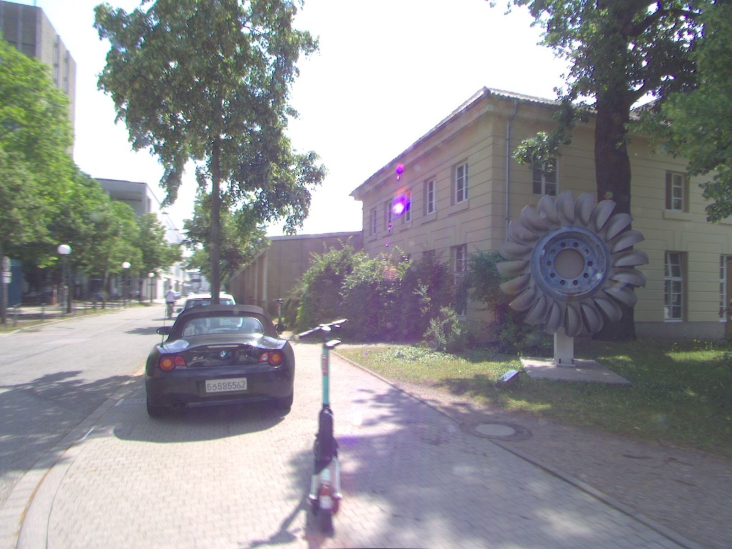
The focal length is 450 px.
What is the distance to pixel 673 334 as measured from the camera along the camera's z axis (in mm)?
17692

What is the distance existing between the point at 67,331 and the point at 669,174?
25418mm

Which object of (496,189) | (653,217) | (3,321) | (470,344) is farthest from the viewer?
(3,321)

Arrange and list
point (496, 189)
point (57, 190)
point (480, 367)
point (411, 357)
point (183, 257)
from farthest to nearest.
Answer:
point (183, 257), point (57, 190), point (496, 189), point (411, 357), point (480, 367)

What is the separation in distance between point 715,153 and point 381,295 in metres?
10.2

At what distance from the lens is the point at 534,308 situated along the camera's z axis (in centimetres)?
835

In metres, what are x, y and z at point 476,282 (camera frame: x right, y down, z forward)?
(2.87, 0.20, 11.62)

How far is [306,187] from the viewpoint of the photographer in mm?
10567

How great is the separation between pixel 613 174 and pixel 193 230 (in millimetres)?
17601

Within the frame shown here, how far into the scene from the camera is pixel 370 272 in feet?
47.9

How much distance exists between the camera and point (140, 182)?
76.1 m

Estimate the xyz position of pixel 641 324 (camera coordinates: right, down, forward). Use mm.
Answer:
(10691, 1848, 17191)

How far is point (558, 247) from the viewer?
7.92m

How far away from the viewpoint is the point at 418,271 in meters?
15.3

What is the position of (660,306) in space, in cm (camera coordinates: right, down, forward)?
(1174, 121, 1763)

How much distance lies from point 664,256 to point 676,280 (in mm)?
1357

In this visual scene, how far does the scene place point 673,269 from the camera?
19.0 metres

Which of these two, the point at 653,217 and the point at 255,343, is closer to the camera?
the point at 255,343

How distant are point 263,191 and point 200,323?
201 inches

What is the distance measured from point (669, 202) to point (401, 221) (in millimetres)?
12305

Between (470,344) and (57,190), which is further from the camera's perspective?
(57,190)

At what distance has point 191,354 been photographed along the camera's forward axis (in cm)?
516

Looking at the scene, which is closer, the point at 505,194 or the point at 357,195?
the point at 505,194
